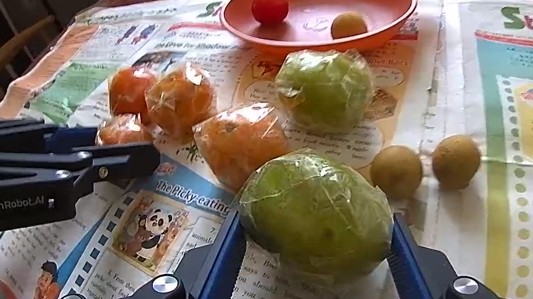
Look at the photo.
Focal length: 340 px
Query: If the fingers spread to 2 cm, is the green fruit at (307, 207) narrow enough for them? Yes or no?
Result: No.
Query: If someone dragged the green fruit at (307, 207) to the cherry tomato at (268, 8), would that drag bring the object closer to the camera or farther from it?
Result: Farther.
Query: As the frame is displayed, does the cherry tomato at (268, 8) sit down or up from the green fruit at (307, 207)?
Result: Up.
